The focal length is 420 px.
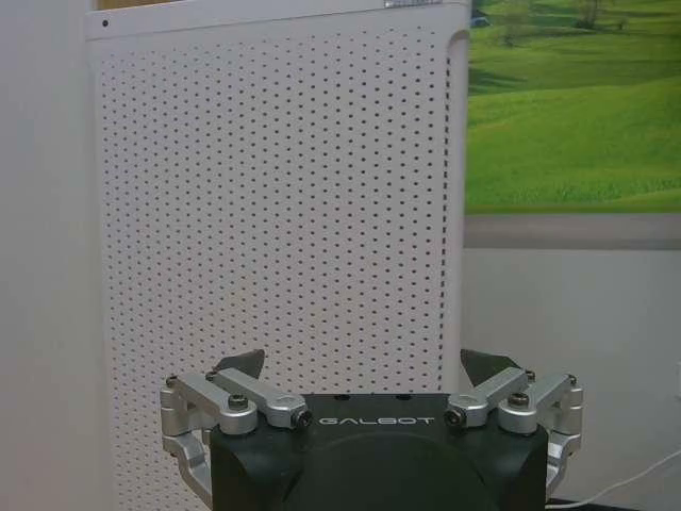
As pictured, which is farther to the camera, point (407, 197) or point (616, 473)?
point (616, 473)

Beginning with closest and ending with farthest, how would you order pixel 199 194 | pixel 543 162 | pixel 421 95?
1. pixel 421 95
2. pixel 199 194
3. pixel 543 162

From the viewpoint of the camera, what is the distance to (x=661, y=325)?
96.2 centimetres

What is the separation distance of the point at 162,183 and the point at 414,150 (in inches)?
14.38

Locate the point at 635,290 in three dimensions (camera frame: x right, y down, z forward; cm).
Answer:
(67.9, 6.3, 96.7)

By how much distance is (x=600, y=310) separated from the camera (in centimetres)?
98.8

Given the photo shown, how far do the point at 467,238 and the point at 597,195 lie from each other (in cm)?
30.7

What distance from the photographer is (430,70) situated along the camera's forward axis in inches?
20.37

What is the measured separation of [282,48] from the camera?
0.554m

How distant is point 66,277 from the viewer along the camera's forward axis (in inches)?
27.84

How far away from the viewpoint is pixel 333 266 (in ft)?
1.846

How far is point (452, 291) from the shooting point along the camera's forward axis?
54.7 centimetres

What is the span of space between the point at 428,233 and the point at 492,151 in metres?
0.585

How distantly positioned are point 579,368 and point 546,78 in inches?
27.40

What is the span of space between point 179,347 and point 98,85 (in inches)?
16.28

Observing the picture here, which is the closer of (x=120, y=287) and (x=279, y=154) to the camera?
(x=279, y=154)

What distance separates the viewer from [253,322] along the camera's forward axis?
59.6 cm

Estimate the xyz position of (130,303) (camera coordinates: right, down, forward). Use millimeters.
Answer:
(-329, 63, 640)

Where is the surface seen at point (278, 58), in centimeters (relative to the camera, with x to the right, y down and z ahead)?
(-8.8, -27.4, 55.6)

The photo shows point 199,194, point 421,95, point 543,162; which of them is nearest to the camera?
point 421,95

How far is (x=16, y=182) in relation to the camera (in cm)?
71.3

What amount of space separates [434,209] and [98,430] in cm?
67.9

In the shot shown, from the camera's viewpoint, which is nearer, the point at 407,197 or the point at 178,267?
the point at 407,197
